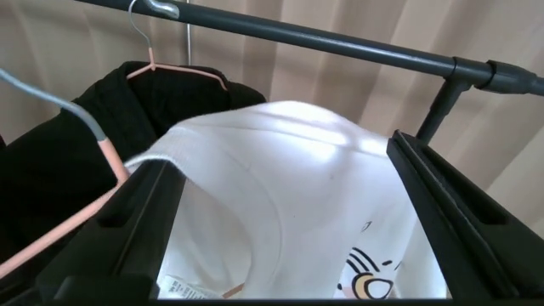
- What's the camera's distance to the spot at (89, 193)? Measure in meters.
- around 0.379m
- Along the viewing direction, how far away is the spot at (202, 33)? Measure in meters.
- around 0.578m
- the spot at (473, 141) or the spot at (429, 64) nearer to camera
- the spot at (429, 64)
